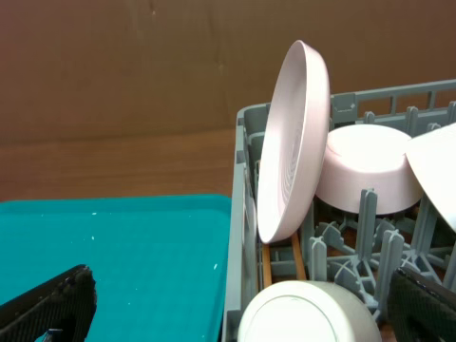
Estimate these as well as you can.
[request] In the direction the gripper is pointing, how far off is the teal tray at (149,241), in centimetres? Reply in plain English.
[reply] Measured along the approach axis, the fingertips are short of the teal tray at (149,241) by 22.8 centimetres.
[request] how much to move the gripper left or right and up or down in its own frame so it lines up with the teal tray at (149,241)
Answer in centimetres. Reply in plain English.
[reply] To line the gripper up with the teal tray at (149,241) in its own frame, it should move 11.1 centimetres to the left and 16.1 centimetres down.
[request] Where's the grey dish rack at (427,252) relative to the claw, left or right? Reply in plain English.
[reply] The side of the gripper that the grey dish rack at (427,252) is on is the right.
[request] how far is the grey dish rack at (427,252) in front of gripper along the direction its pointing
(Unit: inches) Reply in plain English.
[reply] Depth-wise, along the approach, the grey dish rack at (427,252) lies in front of the fingers by 5.9 inches.
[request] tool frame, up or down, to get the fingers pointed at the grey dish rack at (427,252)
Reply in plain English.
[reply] In the gripper's frame, pointing straight at the grey dish rack at (427,252) requires the gripper to move down.
